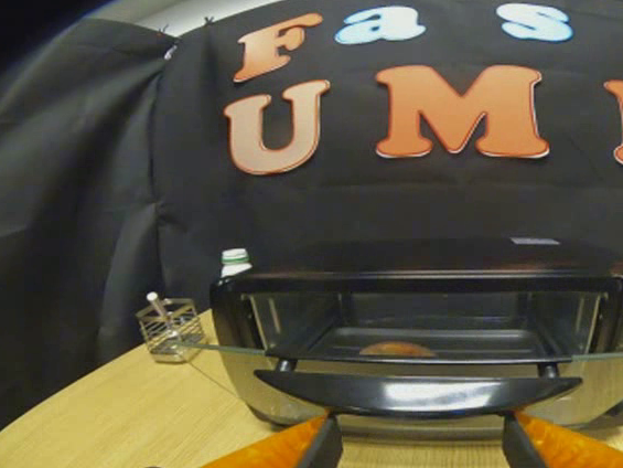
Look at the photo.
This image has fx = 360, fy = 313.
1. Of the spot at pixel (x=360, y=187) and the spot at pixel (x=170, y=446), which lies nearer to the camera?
the spot at pixel (x=170, y=446)
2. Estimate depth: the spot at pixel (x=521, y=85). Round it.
The depth is 68cm.
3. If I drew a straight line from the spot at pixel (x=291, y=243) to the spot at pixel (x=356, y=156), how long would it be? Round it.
Close to 32cm.
